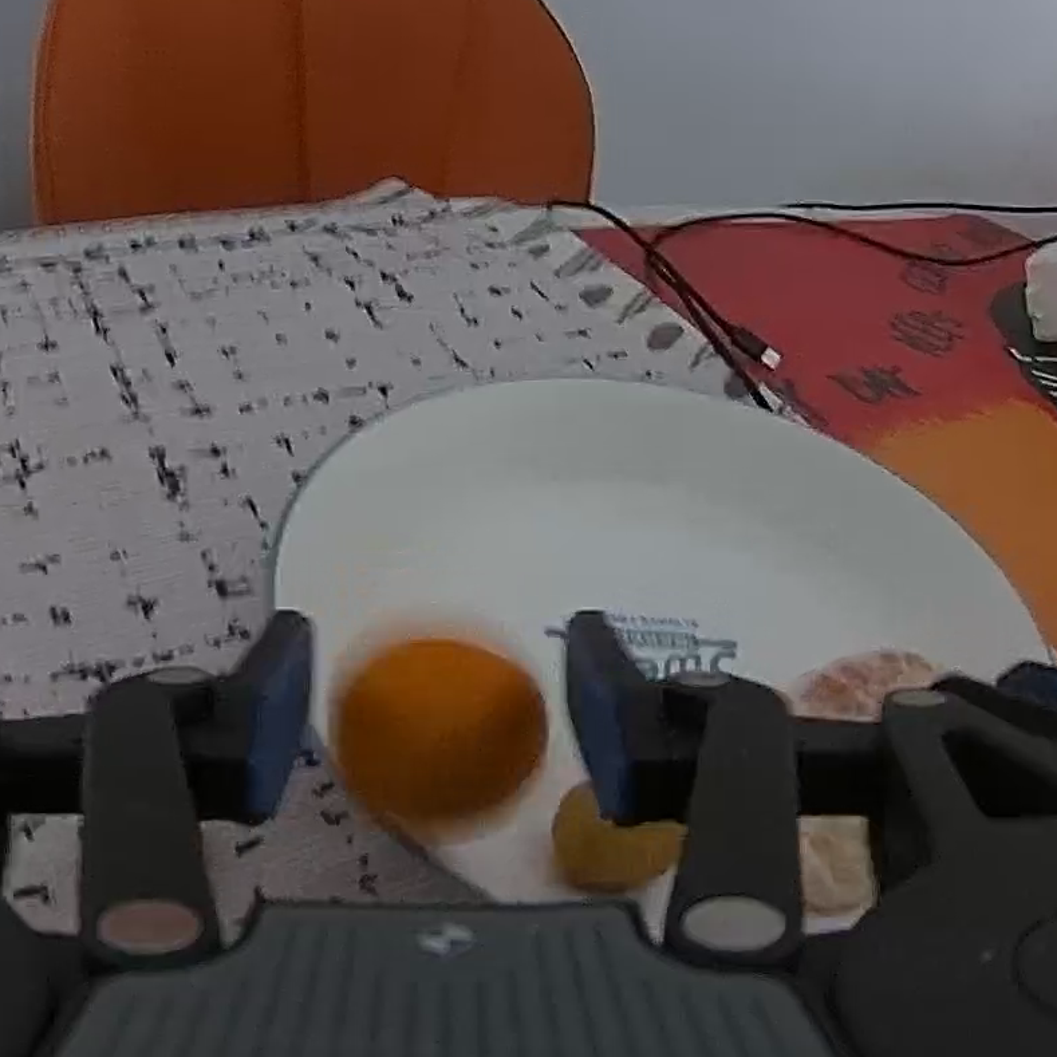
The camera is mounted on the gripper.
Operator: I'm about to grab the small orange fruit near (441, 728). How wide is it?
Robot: roughly 3 centimetres
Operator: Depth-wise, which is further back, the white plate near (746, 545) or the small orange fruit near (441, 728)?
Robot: That would be the white plate.
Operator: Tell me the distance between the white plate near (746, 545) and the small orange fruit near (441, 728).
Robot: Straight line: 19 centimetres.
